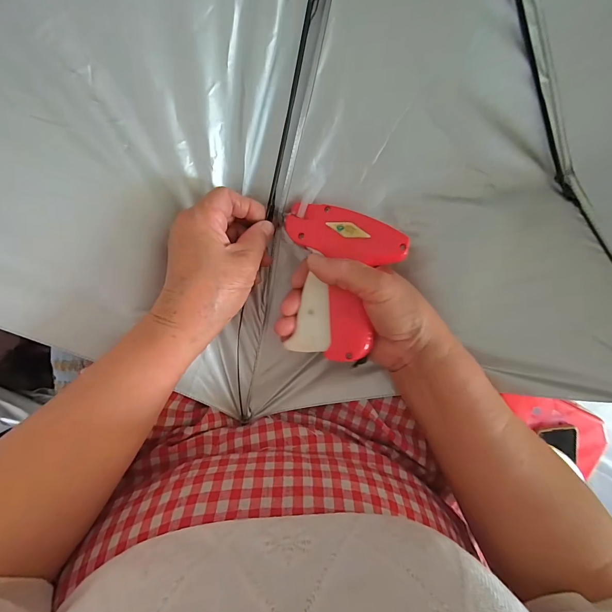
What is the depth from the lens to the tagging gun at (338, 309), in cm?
26.3
